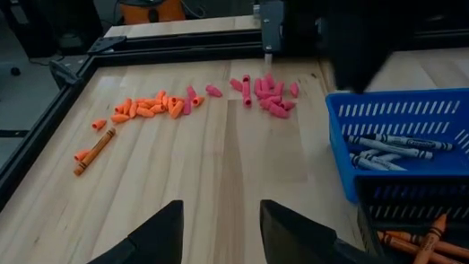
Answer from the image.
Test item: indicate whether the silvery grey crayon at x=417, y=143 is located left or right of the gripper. right
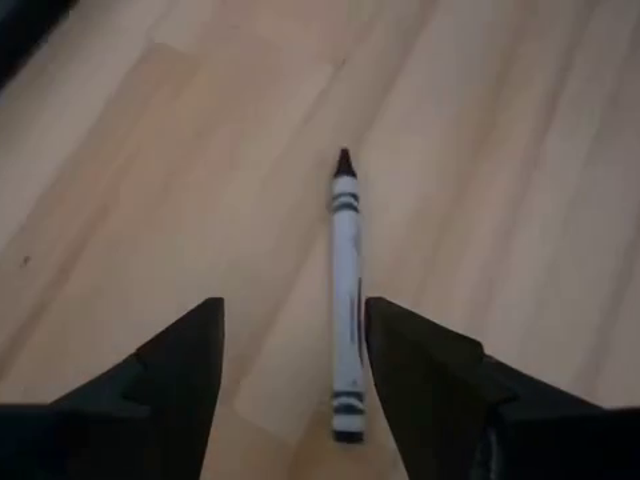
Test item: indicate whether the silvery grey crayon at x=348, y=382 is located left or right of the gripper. right
